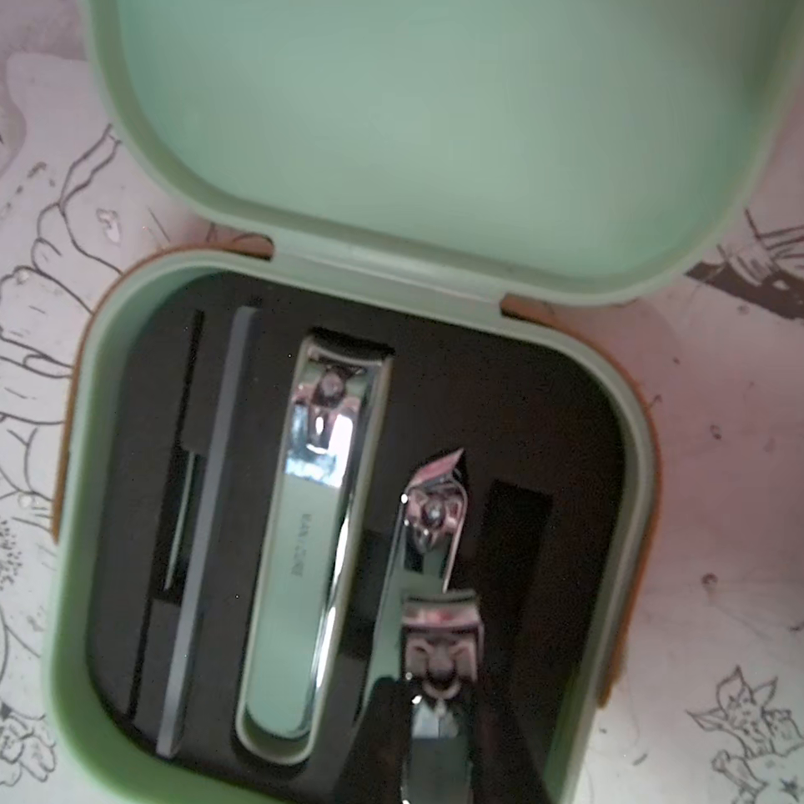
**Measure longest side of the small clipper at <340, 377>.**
8.3 centimetres

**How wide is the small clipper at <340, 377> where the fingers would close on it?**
1.8 centimetres

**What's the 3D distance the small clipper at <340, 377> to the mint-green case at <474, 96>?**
5.0 centimetres

